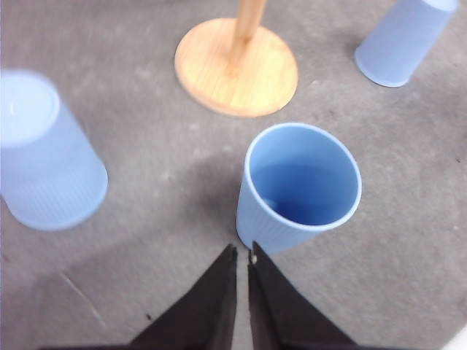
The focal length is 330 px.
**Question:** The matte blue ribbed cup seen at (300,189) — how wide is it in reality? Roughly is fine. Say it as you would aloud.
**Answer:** seventy-nine millimetres

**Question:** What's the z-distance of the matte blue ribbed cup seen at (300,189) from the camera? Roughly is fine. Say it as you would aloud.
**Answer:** two hundred ninety-nine millimetres

